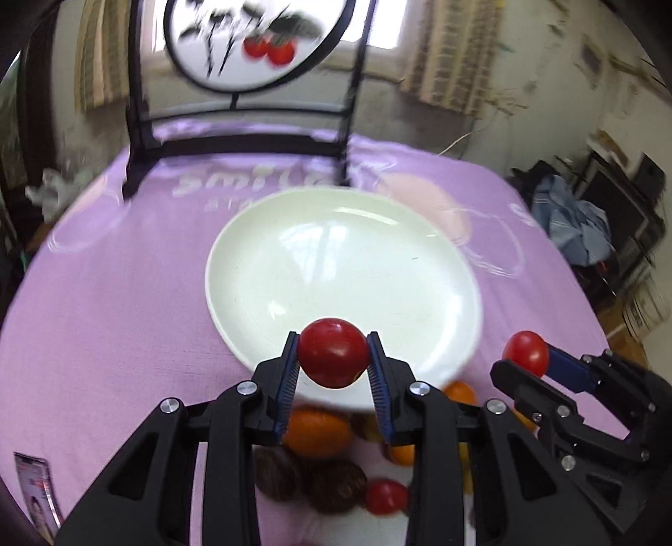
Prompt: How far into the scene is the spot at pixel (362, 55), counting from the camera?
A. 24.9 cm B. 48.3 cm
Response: A

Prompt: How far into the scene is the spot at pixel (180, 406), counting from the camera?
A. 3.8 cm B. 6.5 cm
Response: B

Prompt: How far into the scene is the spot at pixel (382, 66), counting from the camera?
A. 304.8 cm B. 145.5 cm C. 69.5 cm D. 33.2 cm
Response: C

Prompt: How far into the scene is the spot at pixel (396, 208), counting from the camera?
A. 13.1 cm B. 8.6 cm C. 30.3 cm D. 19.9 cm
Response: C

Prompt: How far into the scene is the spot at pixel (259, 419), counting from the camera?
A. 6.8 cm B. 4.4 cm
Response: A

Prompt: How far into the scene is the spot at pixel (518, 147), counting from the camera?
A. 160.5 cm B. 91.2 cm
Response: B

